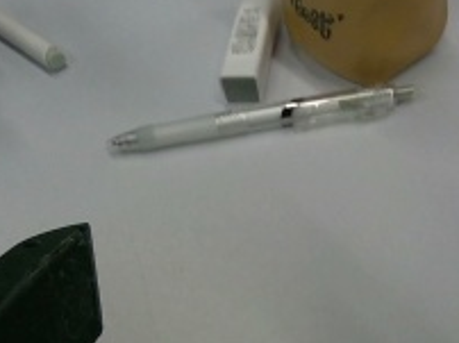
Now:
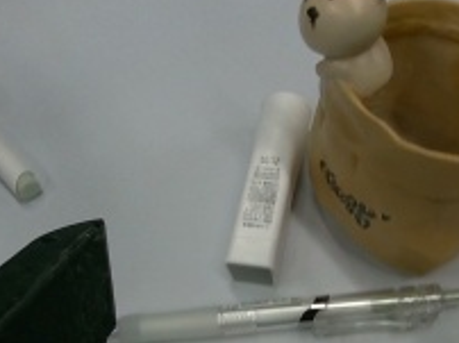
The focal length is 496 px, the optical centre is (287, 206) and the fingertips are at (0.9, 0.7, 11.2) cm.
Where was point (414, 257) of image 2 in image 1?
[370, 59]
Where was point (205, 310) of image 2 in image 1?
[205, 116]
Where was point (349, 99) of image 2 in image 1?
out of view
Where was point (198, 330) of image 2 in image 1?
[200, 132]
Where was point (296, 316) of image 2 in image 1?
[278, 115]
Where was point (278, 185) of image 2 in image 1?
[259, 26]
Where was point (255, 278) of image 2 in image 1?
[244, 97]
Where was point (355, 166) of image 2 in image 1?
out of view
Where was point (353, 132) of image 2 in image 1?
out of view
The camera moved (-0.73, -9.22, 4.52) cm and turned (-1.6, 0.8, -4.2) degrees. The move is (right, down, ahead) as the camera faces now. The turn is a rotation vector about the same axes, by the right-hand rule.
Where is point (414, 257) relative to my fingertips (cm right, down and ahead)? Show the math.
Same point in image 1: (370, 59)
Lens distortion: small
Without the rotation = (370, 59) rotated by (1.6, -0.8, 4.2) degrees = (375, 50)
Shift in y = 50 - 257 = -207 px
Pixels from centre = 50 - 206 = -156 px
Depth = (focal length * move down - pixels from centre * move ahead) / shift = (496 * (-9.22) - (-156) * 4.52) / (-207) = (-4573.12 - (-705.12)) / (-207) = -3868 / (-207) = 18.7 cm
Right of the camera = (x - centre x) * depth / focal length = (414 - 287) * 18.7 / 496 = 4.8 cm
Down from the camera = (y - centre y) * depth / focal length = (257 - 206) * 18.7 / 496 = 1.9 cm
Offset = (right, down, depth) - fingertips = (4.8, 1.9, 18.7) - (0.9, 0.7, 11.2) = (3.9, 1.2, 7.5) cm
Would the fingertips close on that exact spot? no
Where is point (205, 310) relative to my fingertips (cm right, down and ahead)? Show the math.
Same point in image 1: (205, 116)
Lens distortion: small
Without the rotation = (205, 116) rotated by (1.6, -0.8, 4.2) degrees = (205, 95)
Shift in y = 95 - 310 = -215 px
Pixels from centre = 95 - 206 = -111 px
Depth = (focal length * move down - pixels from centre * move ahead) / shift = (496 * (-9.22) - (-111) * 4.52) / (-215) = (-4573.12 - (-501.72)) / (-215) = -4071.4 / (-215) = 18.9 cm
Right of the camera = (x - centre x) * depth / focal length = (205 - 287) * 18.9 / 496 = -3.1 cm
Down from the camera = (y - centre y) * depth / focal length = (310 - 206) * 18.9 / 496 = 4.0 cm
Offset = (right, down, depth) - fingertips = (-3.1, 4.0, 18.9) - (0.9, 0.7, 11.2) = (-4.0, 3.3, 7.7) cm
Would the fingertips close on that exact spot? no
